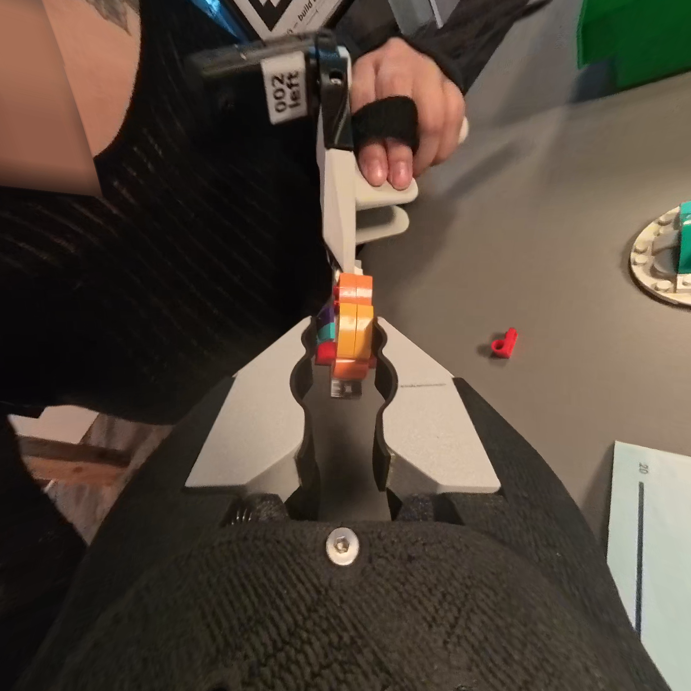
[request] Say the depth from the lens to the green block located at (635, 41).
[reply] 17.5 centimetres
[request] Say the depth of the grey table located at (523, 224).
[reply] 20.3 centimetres
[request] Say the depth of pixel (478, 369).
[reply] 17.7 centimetres
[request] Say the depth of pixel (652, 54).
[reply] 17.7 centimetres
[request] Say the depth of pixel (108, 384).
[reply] 24.8 centimetres
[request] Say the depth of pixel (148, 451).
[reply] 198.7 centimetres
